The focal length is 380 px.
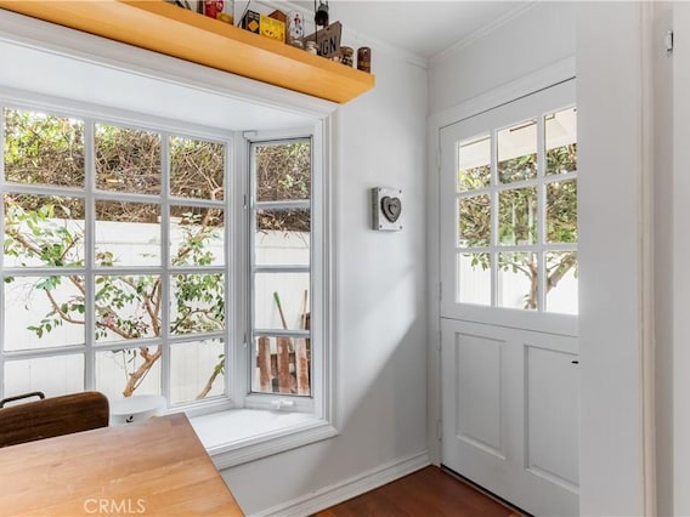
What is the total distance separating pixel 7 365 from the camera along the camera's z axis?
1.43 m

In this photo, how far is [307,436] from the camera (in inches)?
70.0

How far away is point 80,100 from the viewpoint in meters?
1.53

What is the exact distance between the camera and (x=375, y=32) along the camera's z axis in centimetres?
194

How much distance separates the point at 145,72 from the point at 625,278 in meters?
1.65

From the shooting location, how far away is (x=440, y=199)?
7.17ft

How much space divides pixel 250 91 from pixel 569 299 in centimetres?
164

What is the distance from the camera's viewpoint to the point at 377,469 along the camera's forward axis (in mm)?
2020

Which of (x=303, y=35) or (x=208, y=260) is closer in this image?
(x=303, y=35)

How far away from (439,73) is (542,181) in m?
0.91

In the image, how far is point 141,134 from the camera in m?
1.73

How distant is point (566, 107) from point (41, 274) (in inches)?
91.1

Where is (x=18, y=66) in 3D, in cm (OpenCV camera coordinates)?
(-113, -67, 126)

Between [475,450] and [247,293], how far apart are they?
1469mm

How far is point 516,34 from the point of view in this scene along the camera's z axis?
5.99ft

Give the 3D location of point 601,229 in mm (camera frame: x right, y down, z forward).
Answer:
(673, -75, 1023)

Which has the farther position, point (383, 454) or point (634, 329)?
point (383, 454)

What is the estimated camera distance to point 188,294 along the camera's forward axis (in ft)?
6.08

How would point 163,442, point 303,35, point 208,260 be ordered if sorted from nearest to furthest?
point 163,442 < point 303,35 < point 208,260

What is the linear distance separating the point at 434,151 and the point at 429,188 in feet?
0.71

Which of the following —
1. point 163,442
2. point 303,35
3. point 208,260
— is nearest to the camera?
point 163,442

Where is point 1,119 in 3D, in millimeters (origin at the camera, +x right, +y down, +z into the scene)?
(-1335, -541, 1402)

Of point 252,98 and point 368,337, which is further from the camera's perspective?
point 368,337
